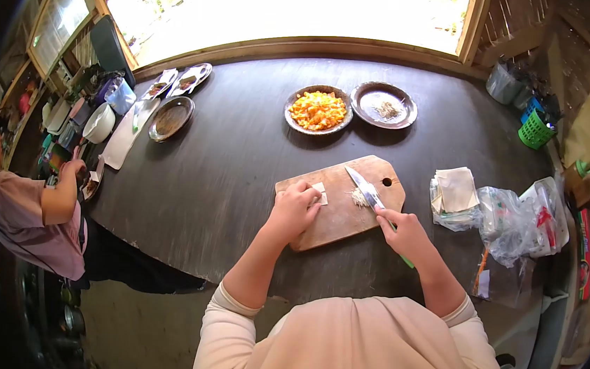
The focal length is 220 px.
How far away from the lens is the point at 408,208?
42.3 centimetres

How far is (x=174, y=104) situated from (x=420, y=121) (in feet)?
2.662

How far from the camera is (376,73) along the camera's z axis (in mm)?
621

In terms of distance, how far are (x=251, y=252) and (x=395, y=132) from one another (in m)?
0.439

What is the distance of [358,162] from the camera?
47.5cm

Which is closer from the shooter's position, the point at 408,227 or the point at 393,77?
the point at 408,227

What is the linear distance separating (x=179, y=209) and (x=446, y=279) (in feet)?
2.045

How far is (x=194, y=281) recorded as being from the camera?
134.2 centimetres

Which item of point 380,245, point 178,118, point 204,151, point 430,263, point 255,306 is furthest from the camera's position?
point 178,118

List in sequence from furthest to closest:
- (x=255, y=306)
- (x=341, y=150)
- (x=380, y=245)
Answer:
(x=341, y=150), (x=380, y=245), (x=255, y=306)

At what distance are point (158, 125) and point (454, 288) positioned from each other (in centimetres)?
93.5

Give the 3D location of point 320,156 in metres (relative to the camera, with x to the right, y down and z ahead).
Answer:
(0.061, -0.067, 0.517)

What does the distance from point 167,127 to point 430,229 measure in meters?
0.821

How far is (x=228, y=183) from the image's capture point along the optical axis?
1.710ft

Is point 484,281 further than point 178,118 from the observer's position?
No

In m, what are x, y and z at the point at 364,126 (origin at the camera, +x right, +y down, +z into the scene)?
(0.178, -0.150, 0.525)

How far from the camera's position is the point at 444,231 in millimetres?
390

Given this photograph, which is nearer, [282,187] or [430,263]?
[430,263]

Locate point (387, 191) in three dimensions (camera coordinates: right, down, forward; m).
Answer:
(0.197, 0.016, 0.436)

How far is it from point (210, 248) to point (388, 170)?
1.453 feet

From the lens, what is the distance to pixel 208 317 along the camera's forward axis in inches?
12.58

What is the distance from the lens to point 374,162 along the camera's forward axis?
469 millimetres

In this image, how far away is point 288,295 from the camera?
39.6 cm
